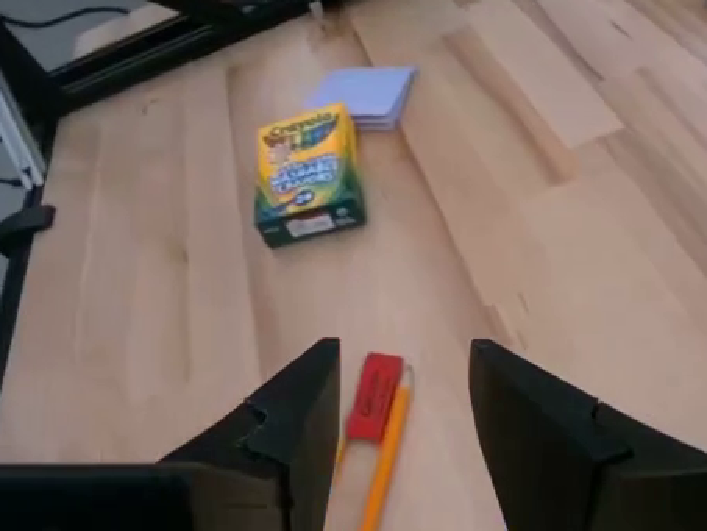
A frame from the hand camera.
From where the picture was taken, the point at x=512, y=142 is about 34.8 centimeters away.
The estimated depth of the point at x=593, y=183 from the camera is 31.0 centimeters.
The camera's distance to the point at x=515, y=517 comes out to 8.2 centimeters.
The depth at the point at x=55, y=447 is 31.0 centimeters.
